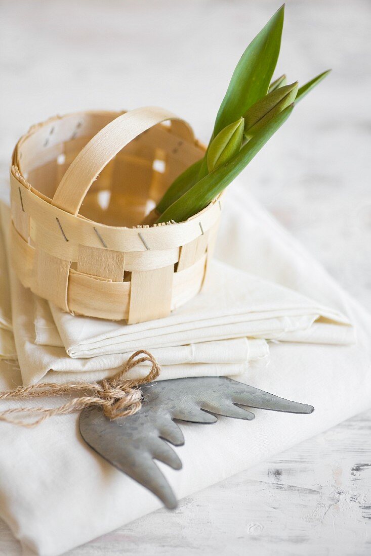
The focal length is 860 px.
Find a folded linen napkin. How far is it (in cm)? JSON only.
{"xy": [211, 319], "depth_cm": 49.9}
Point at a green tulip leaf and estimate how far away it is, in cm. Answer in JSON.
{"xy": [221, 174], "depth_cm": 47.1}
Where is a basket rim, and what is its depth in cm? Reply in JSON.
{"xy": [48, 199], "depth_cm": 46.3}
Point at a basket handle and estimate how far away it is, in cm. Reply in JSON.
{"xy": [104, 154], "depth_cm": 46.0}
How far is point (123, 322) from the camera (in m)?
0.495
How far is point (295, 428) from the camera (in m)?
0.483
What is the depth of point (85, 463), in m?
0.444
